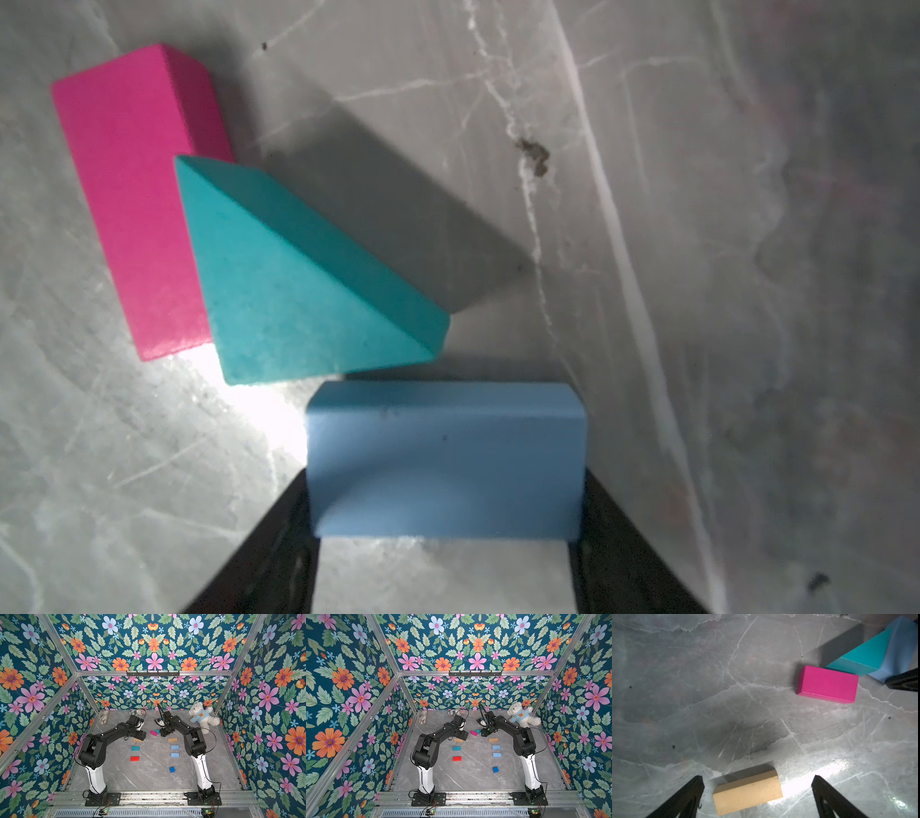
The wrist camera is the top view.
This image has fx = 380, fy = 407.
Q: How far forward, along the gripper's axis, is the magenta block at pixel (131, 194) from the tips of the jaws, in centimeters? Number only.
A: 1.8
